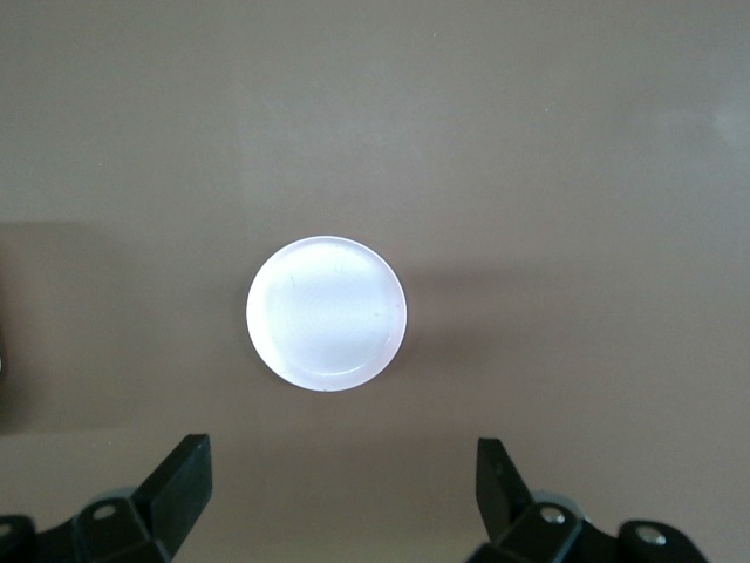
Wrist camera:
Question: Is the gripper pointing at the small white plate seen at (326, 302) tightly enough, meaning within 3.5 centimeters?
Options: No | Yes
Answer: No

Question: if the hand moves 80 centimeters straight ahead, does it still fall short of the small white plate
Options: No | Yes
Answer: No

